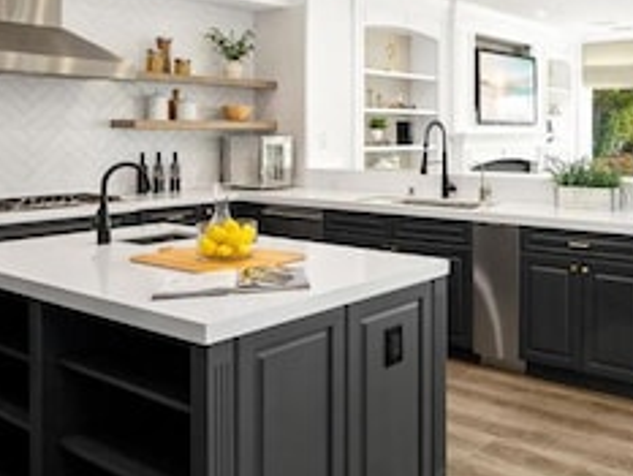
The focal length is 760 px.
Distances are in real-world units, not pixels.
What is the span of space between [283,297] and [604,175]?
271 centimetres

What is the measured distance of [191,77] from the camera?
19.0ft

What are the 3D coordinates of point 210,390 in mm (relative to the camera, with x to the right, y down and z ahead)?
(-231, 361, 2043)

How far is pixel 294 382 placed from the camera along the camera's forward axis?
2242mm

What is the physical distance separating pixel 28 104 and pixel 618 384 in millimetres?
4105

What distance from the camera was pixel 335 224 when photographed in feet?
17.4

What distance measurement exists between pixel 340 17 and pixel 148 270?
164 inches

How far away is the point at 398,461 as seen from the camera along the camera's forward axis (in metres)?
2.62

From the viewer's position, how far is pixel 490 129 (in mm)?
7916

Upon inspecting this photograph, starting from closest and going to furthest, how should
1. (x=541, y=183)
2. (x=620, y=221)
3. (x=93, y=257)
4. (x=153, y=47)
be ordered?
1. (x=93, y=257)
2. (x=620, y=221)
3. (x=541, y=183)
4. (x=153, y=47)

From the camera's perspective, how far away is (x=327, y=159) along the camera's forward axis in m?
6.34

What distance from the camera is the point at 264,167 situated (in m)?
6.13

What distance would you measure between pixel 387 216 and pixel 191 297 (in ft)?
9.19

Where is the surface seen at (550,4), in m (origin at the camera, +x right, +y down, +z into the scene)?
(2.39, -2.40, 7.27)

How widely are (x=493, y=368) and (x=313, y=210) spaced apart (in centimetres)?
172

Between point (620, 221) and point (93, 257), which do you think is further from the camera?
point (620, 221)

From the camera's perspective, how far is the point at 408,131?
733cm

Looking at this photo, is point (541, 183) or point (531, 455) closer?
point (531, 455)

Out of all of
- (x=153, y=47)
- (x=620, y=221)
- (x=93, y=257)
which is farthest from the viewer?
(x=153, y=47)

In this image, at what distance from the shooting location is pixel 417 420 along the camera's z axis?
2.67 m

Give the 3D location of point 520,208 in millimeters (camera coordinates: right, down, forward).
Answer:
(1247, -180, 4476)

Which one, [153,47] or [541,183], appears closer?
[541,183]

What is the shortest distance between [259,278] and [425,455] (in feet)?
2.94
